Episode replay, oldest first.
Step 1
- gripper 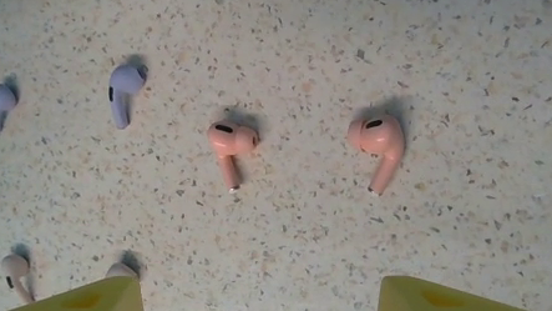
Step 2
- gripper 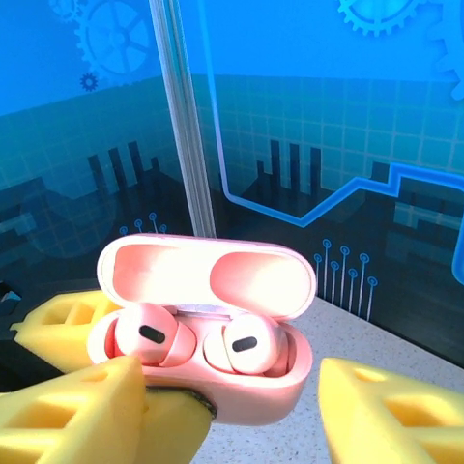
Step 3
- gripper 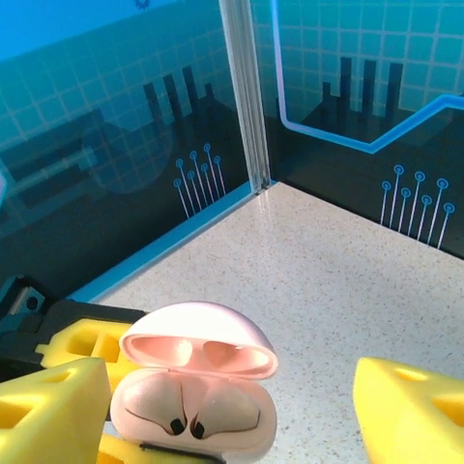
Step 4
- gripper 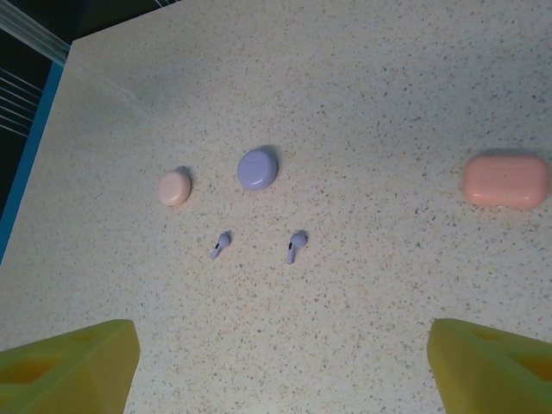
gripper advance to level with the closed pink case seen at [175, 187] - 13 in.
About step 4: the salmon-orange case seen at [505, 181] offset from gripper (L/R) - Right 7 in.
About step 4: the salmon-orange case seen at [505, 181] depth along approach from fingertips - 7 in.
